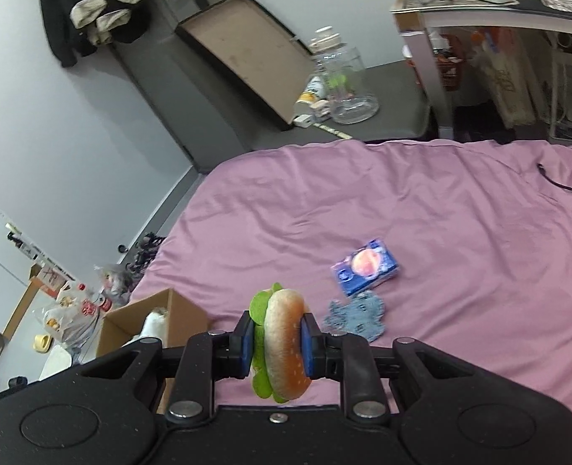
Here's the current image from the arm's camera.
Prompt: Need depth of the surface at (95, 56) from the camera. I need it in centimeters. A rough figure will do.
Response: 118 centimeters

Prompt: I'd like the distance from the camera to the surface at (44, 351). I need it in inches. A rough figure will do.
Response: 53 inches

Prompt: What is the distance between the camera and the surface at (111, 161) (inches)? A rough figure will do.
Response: 54 inches

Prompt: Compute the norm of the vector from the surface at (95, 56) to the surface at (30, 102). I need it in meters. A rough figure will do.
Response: 0.42 meters

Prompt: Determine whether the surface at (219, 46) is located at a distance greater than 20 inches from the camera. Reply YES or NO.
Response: YES

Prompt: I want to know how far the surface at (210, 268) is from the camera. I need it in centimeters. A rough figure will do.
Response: 53 centimeters

